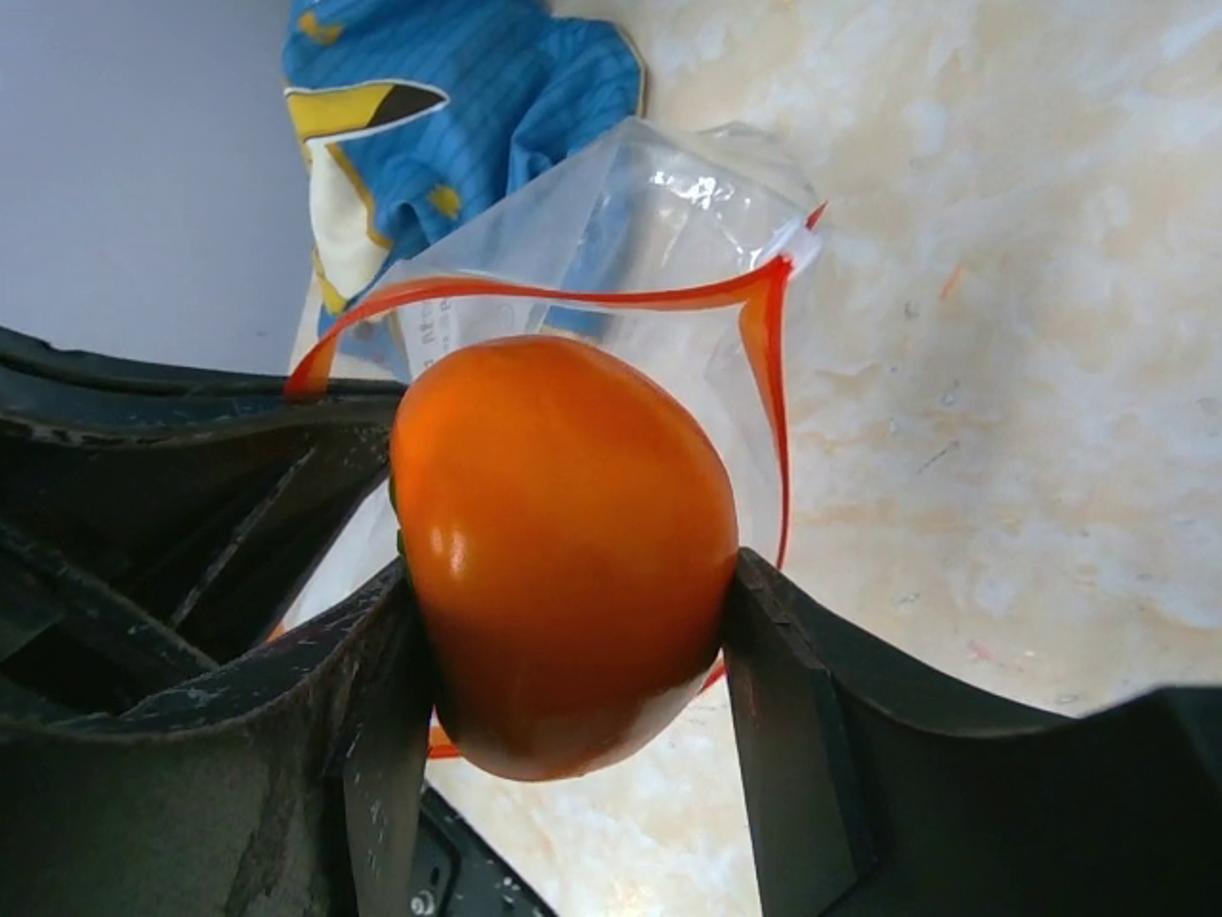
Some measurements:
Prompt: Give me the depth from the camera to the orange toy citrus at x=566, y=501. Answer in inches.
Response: That's 4.3 in.

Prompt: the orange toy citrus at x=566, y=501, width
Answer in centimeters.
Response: 5.3 cm or so.

